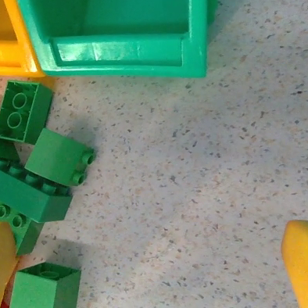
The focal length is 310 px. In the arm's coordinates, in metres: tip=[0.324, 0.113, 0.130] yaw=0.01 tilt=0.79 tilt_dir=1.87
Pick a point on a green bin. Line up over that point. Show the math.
Green bin: pixel (126, 58)
Where the gripper would land: (196, 224)
Error right in the image ≈ -0.035 m
Error up in the image ≈ 0.106 m
Image right, in the arm's axes = (cos(yaw), sin(yaw)) = (cos(0.01), sin(0.01)) = (1.000, 0.010)
Image up, in the arm's axes = (-sin(yaw), cos(yaw)) = (-0.010, 1.000)
Move = error right × image right + error up × image up = -0.035 × (1.000, 0.010) + 0.106 × (-0.010, 1.000) = (-0.036, 0.106) m
New position = tip + move = (0.324, 0.113) + (-0.036, 0.106) = (0.288, 0.219) m
Length of the move = √((-0.036)² + 0.106²) = 0.112 m
Already lined up (within 0.02 m)? 0.112 ≥ 0.02, so no
